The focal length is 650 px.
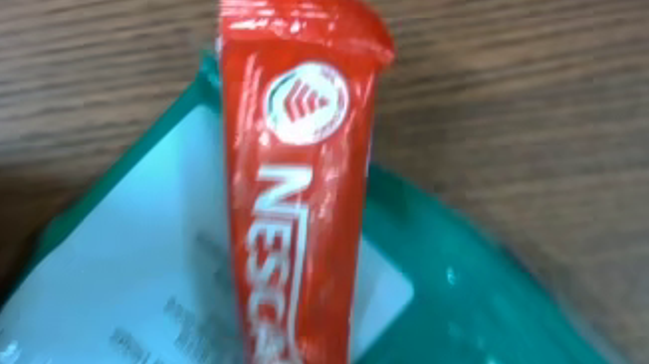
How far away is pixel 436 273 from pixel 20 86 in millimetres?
103

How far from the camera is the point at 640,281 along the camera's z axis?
5.45 inches

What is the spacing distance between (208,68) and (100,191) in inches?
1.35

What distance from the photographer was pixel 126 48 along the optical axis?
0.15m

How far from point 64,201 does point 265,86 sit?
0.06 m

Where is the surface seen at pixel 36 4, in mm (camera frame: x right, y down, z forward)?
(-66, -41, 154)

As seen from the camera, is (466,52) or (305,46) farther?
(466,52)

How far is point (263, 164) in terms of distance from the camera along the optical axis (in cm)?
11.2

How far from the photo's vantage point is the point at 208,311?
0.12m

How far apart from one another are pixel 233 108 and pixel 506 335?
0.07 metres

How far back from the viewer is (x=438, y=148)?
14.5 cm

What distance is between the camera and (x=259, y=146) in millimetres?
113

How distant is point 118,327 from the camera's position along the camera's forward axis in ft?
0.40

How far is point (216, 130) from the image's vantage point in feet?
0.44

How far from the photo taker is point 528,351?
0.12 meters

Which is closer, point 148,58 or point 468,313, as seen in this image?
point 468,313

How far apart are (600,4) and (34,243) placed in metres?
0.14

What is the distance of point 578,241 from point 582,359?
2.8 centimetres

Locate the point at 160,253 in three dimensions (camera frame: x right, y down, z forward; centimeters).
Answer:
(-3.2, 1.4, 12.6)

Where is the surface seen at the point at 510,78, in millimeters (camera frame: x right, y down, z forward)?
(42, -23, 147)
